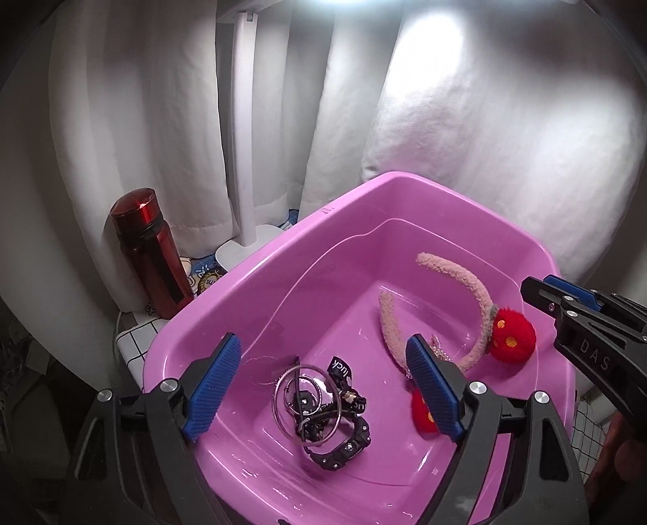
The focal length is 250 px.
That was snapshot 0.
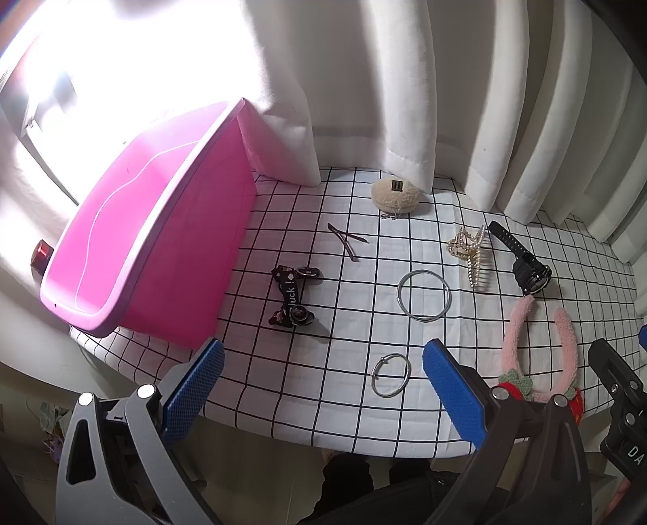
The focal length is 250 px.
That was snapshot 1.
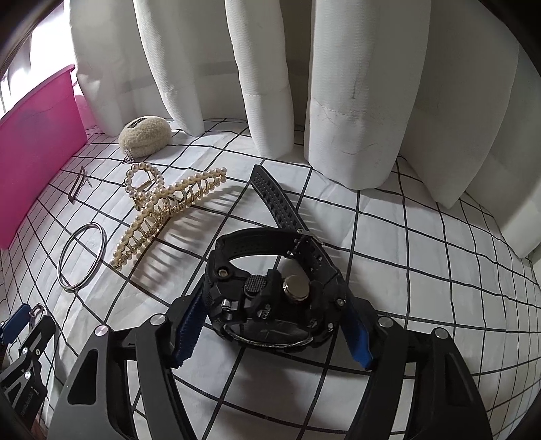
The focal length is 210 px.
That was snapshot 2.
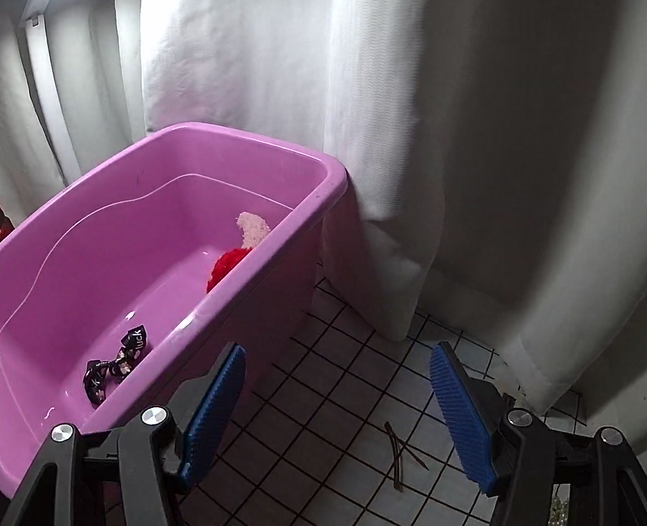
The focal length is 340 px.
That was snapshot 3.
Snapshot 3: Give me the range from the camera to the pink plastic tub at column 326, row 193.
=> 249 mm from the camera.
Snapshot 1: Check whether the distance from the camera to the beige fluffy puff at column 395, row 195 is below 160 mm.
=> No
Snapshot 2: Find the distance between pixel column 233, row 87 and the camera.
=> That's 220 mm.
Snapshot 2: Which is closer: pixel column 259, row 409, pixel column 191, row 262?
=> Pixel column 259, row 409 is nearer.
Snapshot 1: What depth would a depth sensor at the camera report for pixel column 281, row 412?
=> Depth: 249 mm.
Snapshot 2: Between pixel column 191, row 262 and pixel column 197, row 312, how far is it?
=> approx 49 mm
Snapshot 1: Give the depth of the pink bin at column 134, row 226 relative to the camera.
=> I'd say 344 mm.
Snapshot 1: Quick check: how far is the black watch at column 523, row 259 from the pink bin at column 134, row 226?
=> I get 626 mm.
